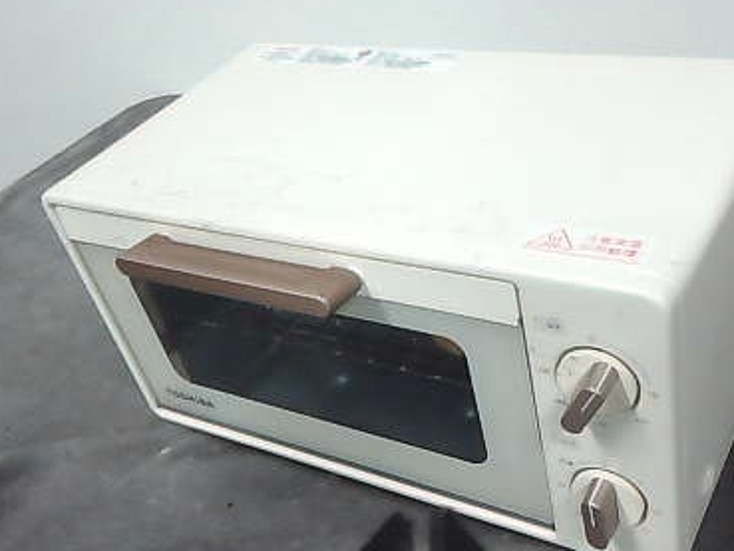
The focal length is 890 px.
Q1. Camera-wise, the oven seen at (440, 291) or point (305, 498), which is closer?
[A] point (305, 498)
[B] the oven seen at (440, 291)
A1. [B] the oven seen at (440, 291)

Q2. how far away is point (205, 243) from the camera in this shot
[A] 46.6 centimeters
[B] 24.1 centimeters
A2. [A] 46.6 centimeters

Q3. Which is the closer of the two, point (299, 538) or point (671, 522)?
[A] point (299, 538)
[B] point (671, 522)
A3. [B] point (671, 522)

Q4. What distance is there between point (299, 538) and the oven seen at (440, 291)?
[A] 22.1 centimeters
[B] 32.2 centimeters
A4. [A] 22.1 centimeters

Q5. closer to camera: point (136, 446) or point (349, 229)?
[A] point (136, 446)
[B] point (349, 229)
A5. [B] point (349, 229)

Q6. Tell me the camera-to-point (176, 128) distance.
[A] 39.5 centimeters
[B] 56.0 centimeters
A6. [B] 56.0 centimeters

